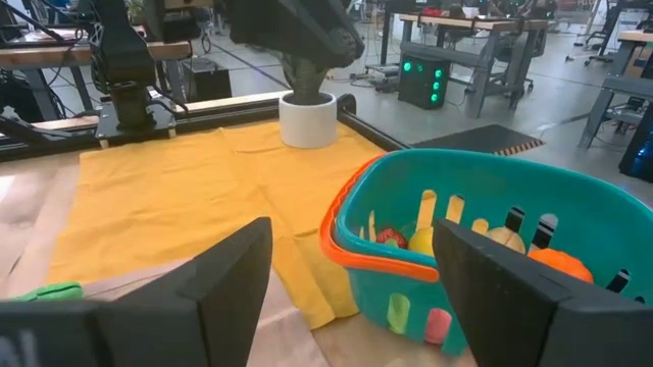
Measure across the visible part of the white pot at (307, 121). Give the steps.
Actual size ~ 9.3 cm
Edge pixels: (280, 120), (336, 120)
Size in pixels = 336 - 280 = 56 px
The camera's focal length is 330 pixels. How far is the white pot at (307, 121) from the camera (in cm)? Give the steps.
Depth = focal length * actual size / size in pixels = 330 * 9.3 / 56 = 54.8 cm
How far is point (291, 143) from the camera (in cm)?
55.8
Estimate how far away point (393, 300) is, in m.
0.228
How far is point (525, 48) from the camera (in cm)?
317.8
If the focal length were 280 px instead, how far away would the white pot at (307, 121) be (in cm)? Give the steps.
Depth = focal length * actual size / size in pixels = 280 * 9.3 / 56 = 46.5 cm
